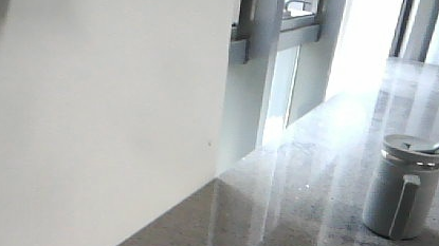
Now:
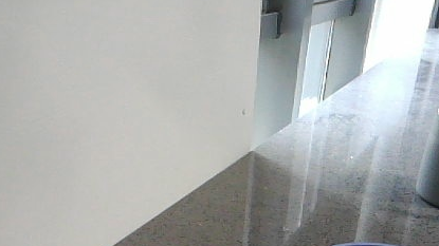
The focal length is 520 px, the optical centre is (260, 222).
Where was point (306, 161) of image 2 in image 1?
[265, 188]
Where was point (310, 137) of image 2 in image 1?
[271, 165]
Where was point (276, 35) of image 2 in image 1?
[244, 61]
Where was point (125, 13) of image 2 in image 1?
[104, 66]
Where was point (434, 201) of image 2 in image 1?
[376, 229]
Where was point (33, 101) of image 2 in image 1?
[22, 146]
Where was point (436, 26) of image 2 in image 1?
[396, 54]
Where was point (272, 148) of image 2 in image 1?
[235, 175]
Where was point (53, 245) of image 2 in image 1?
out of view
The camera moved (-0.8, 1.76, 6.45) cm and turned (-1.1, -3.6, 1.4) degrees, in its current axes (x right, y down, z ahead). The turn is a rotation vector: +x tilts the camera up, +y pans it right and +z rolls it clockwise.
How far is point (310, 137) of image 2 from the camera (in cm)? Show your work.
Match in image 1: (271, 165)
Lens distortion: small
Without the rotation = (271, 165) rotated by (1.1, 3.6, -1.4) degrees = (302, 154)
Shift in y = 154 - 137 = 17 px
Pixels from centre = 154 - 222 = -68 px
Depth = (focal length * move down - pixels from centre * move ahead) / shift = (520 * 1.76 - (-68) * 6.45) / 17 = (915.2 - (-438.6)) / 17 = 1353.8 / 17 = 79.6 cm
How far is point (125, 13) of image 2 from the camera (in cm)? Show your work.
Match in image 1: (104, 66)
Lens distortion: small
Without the rotation = (104, 66) rotated by (1.1, 3.6, -1.4) degrees = (134, 61)
Shift in y = 61 - 13 = 48 px
Pixels from centre = 61 - 222 = -161 px
Depth = (focal length * move down - pixels from centre * move ahead) / shift = (520 * 1.76 - (-161) * 6.45) / 48 = (915.2 - (-1038.45)) / 48 = 1953.65 / 48 = 40.7 cm
